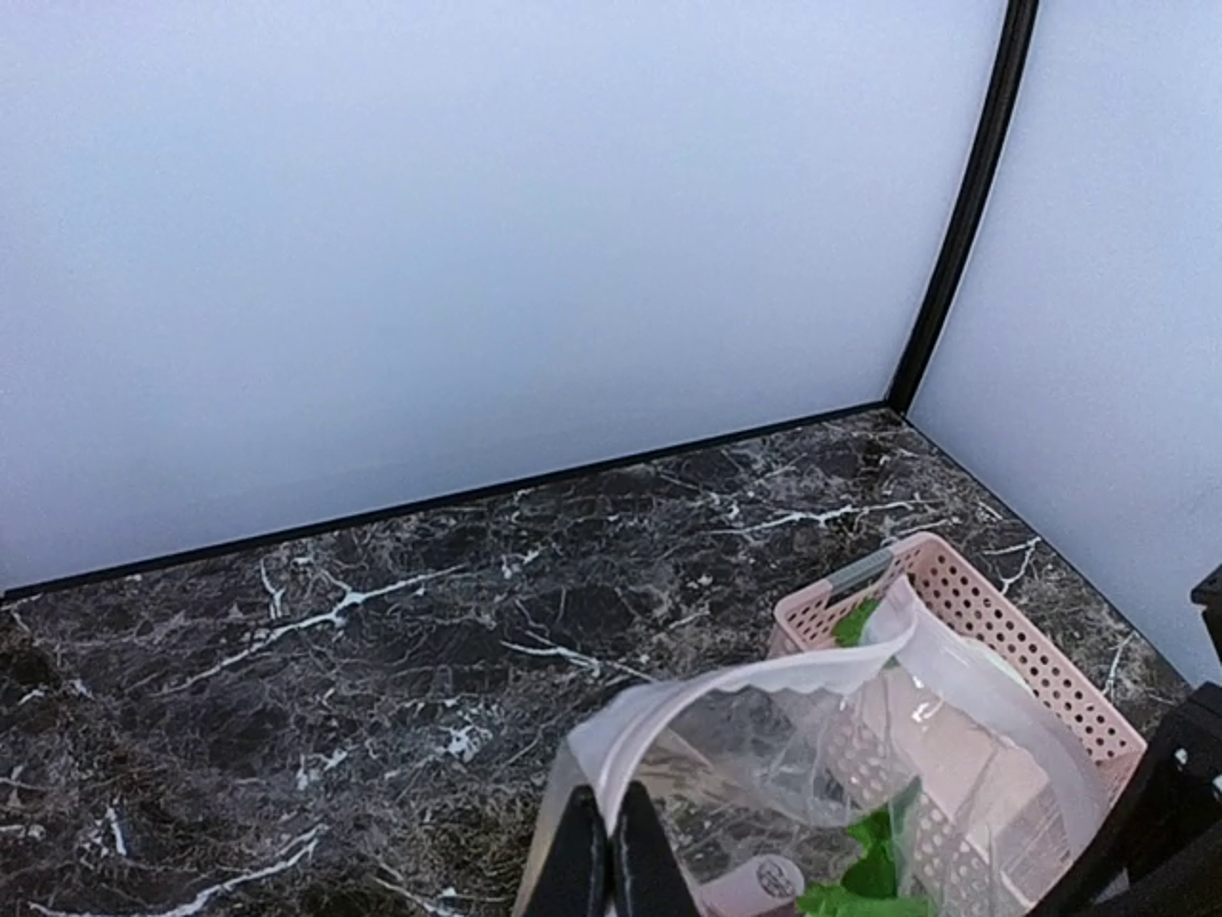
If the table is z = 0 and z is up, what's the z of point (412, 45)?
40.8 cm

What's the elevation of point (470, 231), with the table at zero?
25.4 cm

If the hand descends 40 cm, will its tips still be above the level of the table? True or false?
false

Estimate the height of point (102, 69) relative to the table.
41.6 cm

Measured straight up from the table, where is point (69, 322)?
23.2 cm

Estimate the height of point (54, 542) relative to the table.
2.8 cm

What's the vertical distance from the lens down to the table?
42.7 cm

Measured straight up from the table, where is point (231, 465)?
7.0 cm

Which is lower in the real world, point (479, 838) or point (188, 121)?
point (479, 838)

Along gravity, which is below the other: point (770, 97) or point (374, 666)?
point (374, 666)

